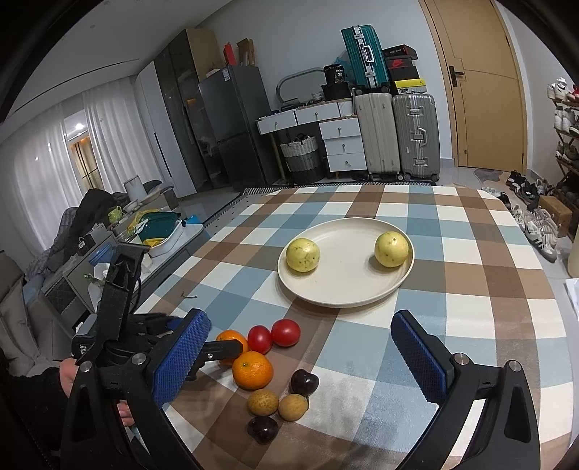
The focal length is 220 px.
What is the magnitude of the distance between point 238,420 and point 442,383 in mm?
191

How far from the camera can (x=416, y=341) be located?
8.0 centimetres

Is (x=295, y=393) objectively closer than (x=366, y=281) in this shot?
Yes

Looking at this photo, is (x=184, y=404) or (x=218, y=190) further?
(x=218, y=190)

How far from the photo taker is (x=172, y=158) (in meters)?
2.714

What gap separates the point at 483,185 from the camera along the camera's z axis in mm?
1475

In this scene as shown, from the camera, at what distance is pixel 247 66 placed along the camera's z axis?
1728 mm

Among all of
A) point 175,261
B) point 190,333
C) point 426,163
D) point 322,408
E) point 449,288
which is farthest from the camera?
point 426,163

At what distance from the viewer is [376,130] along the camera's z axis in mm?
1654

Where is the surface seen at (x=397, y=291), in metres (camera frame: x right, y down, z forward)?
(0.122, 0.052, 0.254)

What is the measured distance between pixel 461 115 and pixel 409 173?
3.655 ft

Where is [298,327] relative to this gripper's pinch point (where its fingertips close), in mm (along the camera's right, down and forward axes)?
(-3, 45, 98)

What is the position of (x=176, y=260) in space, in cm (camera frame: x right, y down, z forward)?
(-46.5, 3.7, 74.1)

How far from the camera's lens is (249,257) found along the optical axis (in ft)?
1.318

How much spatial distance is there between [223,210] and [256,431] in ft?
7.461

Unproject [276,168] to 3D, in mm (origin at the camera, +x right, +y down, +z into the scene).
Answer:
(-262, -923, 2372)

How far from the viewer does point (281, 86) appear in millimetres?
1972

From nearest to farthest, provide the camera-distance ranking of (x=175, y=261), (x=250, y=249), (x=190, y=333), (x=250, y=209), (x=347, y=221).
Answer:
(x=190, y=333) → (x=347, y=221) → (x=250, y=249) → (x=250, y=209) → (x=175, y=261)

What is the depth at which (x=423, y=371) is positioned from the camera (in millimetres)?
71

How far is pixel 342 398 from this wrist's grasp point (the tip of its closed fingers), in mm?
110

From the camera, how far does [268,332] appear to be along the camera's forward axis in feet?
0.743

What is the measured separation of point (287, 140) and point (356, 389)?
7.744 feet

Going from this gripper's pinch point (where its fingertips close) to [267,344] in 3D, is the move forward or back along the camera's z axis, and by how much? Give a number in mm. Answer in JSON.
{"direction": "forward", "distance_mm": 89}

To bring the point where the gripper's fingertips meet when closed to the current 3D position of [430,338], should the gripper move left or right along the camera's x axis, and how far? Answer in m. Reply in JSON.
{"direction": "right", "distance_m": 0.055}

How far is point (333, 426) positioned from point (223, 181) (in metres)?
2.971

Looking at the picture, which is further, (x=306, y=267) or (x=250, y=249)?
(x=250, y=249)

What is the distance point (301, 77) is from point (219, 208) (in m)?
1.708
